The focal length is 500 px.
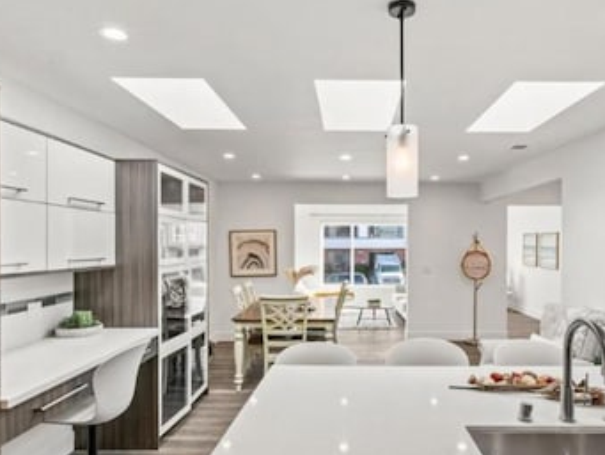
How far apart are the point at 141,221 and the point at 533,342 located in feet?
9.35

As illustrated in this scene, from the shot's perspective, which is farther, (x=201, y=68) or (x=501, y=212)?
(x=501, y=212)

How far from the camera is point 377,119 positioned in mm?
4059

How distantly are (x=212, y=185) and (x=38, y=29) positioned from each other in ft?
17.8

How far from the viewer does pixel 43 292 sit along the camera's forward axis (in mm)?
3442

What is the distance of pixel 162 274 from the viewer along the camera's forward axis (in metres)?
3.95

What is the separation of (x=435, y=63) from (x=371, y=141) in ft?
6.50

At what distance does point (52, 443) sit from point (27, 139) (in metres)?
2.03

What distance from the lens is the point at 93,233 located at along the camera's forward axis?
3574mm

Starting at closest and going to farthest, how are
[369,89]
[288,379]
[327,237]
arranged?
[288,379]
[369,89]
[327,237]

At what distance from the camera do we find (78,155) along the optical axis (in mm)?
3427

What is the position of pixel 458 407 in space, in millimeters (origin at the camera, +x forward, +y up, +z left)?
(1748, -655, -571)

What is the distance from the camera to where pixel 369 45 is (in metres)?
2.44

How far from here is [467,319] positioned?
759 centimetres

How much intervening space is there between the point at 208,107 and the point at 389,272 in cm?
624

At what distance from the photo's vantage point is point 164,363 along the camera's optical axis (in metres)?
3.95

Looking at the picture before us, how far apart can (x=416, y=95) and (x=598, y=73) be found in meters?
1.05

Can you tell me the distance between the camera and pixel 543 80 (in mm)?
2863

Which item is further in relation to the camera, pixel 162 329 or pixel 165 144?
pixel 165 144

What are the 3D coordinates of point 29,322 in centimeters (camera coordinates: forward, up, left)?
(328, -59, 165)

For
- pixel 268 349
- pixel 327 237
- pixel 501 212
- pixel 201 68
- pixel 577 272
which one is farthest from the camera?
pixel 327 237

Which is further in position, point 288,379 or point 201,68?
point 201,68

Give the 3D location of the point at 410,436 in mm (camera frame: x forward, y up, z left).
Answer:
(1485, -640, -335)
